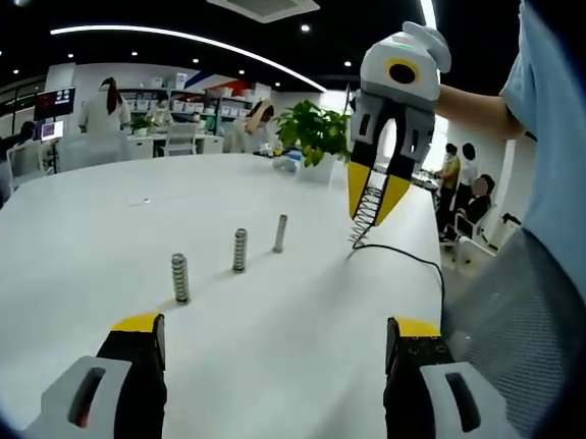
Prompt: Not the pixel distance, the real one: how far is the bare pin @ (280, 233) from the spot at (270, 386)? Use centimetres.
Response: about 21.4 cm

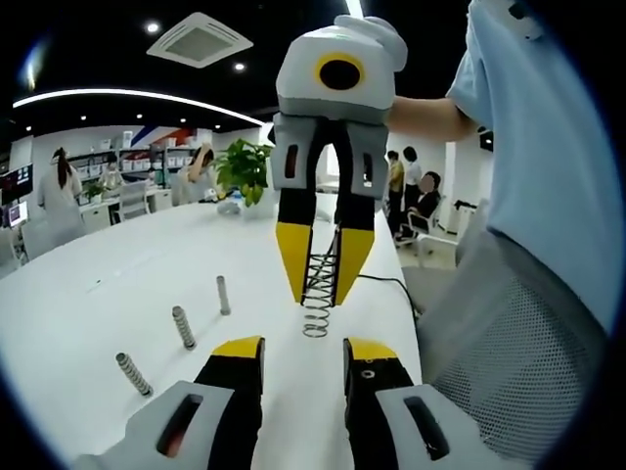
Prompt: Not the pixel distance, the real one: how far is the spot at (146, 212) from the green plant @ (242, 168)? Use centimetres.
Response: about 271.5 cm

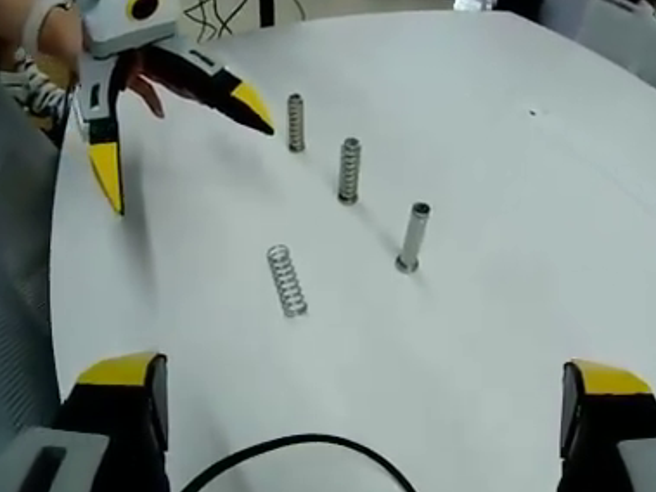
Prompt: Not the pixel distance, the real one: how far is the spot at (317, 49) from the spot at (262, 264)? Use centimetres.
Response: about 44.0 cm

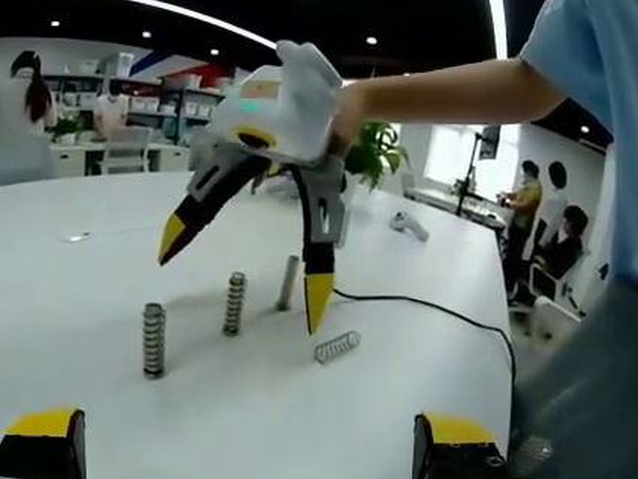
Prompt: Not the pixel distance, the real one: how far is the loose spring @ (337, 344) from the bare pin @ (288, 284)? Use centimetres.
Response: about 8.6 cm

